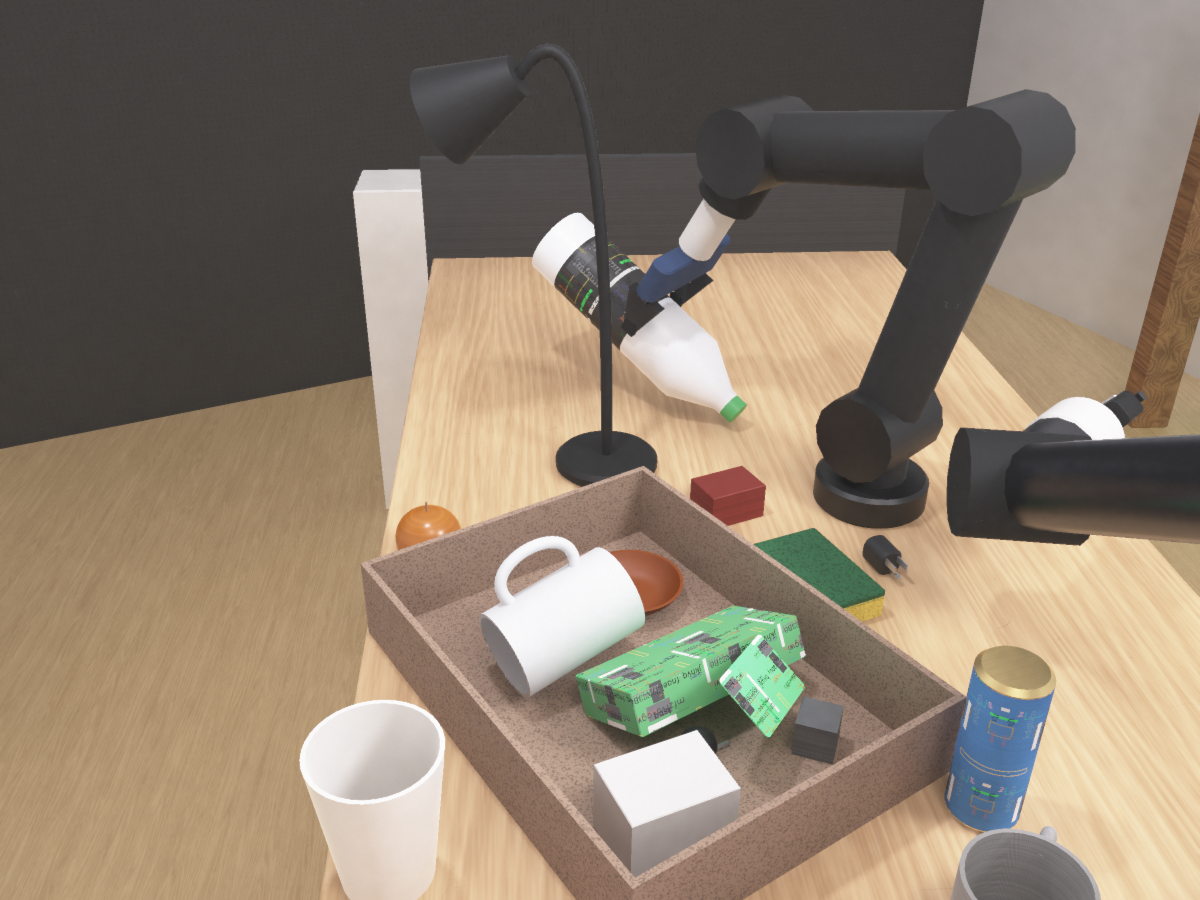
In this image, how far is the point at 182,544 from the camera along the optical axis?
2.76 m

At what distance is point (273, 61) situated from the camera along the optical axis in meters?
3.05

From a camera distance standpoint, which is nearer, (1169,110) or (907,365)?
(907,365)

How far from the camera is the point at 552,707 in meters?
0.90

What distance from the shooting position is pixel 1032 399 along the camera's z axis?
137.79 inches

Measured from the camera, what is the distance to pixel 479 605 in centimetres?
101.1

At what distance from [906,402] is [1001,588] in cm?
19.8

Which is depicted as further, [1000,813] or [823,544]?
[823,544]

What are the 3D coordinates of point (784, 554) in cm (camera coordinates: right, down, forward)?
(17.4, 9.9, 104.0)

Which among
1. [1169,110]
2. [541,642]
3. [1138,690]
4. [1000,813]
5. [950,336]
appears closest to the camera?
[1000,813]

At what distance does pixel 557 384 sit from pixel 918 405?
501 millimetres

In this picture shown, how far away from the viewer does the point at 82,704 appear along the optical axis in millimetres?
2260

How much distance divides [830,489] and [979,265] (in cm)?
27.7

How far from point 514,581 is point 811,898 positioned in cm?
41.6

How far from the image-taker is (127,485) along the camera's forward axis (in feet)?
9.87

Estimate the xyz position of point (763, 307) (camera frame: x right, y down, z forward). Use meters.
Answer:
(0.245, -0.214, 1.652)

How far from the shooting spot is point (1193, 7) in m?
3.38
